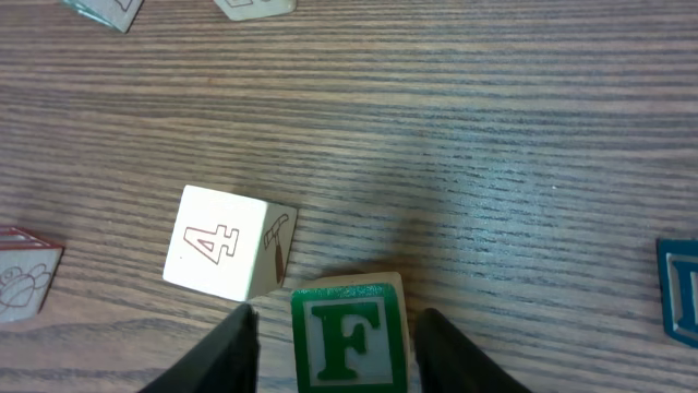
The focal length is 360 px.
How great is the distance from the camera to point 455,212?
0.124m

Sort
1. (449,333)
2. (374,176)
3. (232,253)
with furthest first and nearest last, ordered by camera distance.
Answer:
(374,176), (232,253), (449,333)

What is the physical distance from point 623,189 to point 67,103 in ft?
0.754

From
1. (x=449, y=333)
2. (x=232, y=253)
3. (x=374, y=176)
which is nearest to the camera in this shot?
(x=449, y=333)

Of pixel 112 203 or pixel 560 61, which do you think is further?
pixel 112 203

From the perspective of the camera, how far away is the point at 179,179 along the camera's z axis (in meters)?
0.147

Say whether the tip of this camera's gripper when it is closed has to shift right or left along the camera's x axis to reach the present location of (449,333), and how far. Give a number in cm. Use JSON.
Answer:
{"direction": "right", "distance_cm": 2.3}

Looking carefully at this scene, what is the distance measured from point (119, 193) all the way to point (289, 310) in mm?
90

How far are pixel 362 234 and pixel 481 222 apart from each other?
1.64 inches

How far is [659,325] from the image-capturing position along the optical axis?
0.108m

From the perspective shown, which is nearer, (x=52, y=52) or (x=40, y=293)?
(x=40, y=293)

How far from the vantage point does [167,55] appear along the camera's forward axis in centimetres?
15.6

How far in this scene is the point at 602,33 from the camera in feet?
0.401

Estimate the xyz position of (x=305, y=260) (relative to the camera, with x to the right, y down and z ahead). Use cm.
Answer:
(-1.5, 2.4, 13.2)

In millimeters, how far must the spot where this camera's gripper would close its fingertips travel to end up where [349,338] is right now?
4

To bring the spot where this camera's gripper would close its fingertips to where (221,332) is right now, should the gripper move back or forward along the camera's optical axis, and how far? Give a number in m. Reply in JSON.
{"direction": "back", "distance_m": 0.018}

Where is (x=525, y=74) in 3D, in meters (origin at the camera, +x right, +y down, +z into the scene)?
(0.064, -0.043, 0.125)

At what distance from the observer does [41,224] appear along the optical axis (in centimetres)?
15.7

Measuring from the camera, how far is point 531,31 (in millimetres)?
127

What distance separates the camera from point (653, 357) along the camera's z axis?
0.108m

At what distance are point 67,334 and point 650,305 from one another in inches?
8.55

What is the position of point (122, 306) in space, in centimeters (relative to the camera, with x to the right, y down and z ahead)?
(-9.2, 4.6, 14.4)

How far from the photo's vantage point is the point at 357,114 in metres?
0.135

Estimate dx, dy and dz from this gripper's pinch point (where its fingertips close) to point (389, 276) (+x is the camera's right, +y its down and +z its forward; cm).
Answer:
(1.4, -0.9, 1.7)

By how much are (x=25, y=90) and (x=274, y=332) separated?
167mm

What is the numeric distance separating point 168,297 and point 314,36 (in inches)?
4.74

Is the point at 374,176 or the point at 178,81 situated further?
the point at 178,81
